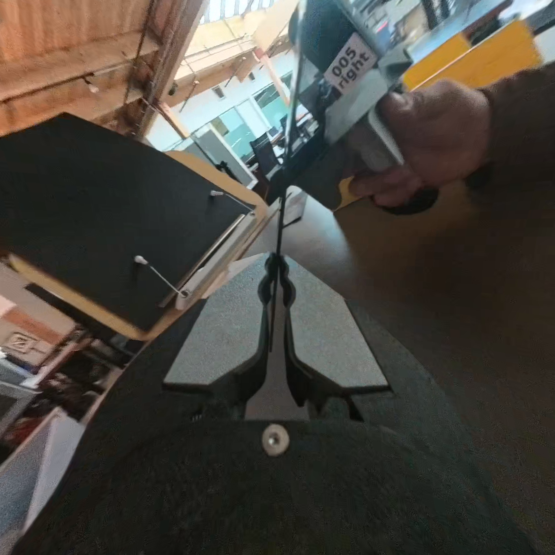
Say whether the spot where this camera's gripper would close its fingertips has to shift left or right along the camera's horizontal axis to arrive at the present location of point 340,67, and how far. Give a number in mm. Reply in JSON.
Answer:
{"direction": "right", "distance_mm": 58}

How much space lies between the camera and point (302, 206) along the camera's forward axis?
1.887ft

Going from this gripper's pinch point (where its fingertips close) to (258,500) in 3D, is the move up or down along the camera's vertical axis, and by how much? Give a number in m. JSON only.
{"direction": "down", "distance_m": 0.055}

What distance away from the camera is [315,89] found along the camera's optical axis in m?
0.397

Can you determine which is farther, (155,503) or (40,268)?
(40,268)

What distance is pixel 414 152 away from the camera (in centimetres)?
20.8

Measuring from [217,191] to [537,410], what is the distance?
0.468 m

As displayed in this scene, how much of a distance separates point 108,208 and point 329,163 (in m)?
0.348

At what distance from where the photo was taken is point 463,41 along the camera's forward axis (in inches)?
14.89

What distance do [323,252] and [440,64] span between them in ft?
1.300

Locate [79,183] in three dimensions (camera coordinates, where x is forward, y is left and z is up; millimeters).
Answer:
(377, 321, 151)

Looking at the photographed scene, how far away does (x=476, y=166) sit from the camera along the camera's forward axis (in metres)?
0.210

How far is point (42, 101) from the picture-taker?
3711mm

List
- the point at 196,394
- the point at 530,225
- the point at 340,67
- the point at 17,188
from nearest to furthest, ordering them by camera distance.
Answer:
the point at 196,394
the point at 530,225
the point at 340,67
the point at 17,188

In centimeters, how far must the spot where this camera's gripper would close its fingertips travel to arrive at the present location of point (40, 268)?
32.9

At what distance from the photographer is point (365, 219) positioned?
34.6 centimetres

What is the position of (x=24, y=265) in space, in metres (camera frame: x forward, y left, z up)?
(0.291, 0.316, 0.015)

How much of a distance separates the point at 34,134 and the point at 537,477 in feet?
2.414

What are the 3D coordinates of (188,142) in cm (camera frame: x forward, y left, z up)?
(90.2, 34.3, 52.2)

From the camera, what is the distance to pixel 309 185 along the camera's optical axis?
19.5cm

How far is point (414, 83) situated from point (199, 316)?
0.574 metres

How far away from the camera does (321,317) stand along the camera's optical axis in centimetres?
8.7

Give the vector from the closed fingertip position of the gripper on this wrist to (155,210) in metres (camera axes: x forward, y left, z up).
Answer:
(0.230, 0.200, 0.096)

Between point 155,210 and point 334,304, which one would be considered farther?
point 155,210

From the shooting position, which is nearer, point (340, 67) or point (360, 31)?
point (360, 31)

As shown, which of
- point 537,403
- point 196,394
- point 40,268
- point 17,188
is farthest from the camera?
point 17,188

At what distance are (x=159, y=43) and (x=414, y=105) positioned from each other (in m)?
6.142
